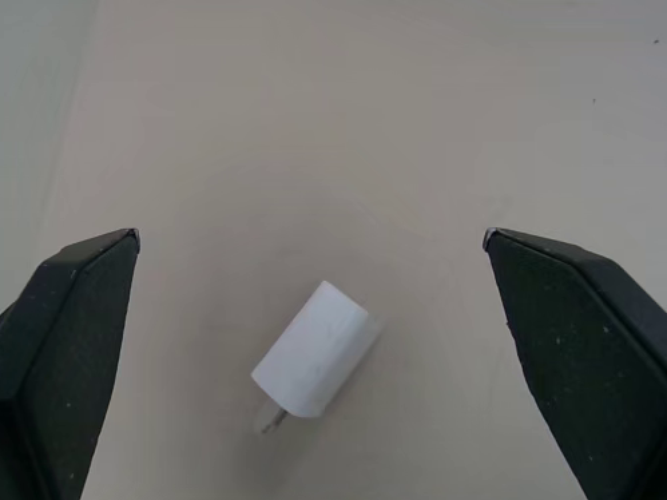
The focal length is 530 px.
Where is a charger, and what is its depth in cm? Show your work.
Pixel: (313, 348)
Edge pixels: (274, 343), (338, 391)
Size in pixels = sqrt((338 - 274)^2 + (391 - 343)^2) = 80 px
Actual size ≈ 2.9 cm
Depth = focal length * actual size / size in pixels = 530 * 2.9 / 80 = 19.2 cm
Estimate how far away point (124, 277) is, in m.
0.095
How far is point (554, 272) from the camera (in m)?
0.079
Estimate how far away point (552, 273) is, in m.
0.079
